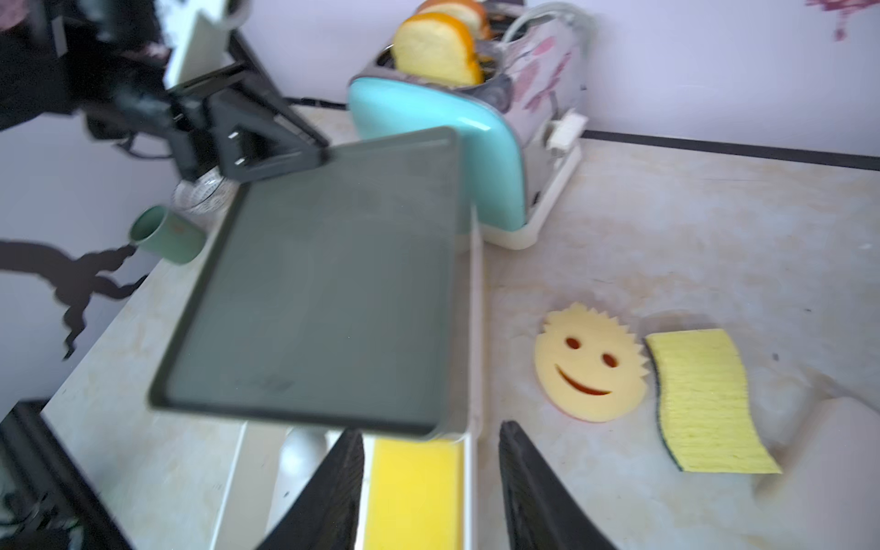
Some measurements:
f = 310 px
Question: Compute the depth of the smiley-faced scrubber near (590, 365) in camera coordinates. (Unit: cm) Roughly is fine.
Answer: Approx. 30 cm

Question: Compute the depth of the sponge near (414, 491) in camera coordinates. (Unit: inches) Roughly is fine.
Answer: Approx. 9 in

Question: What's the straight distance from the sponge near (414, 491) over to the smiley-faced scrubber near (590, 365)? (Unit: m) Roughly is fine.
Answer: Approx. 0.20 m

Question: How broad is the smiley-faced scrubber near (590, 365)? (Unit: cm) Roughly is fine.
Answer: Approx. 10 cm

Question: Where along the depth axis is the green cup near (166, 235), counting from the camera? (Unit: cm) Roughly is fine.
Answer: Approx. 54 cm

